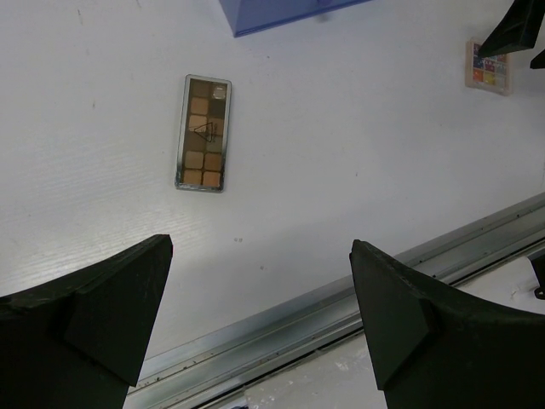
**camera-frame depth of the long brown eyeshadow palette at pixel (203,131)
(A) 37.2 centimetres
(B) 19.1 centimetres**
(A)

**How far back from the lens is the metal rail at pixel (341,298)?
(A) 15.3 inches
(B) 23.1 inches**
(A)

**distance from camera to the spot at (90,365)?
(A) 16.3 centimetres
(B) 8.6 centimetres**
(B)

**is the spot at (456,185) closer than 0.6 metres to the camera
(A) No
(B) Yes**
(B)

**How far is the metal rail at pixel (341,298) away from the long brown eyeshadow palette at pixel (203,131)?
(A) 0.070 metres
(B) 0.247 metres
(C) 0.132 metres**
(B)

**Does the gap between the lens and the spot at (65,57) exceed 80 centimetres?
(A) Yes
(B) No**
(B)

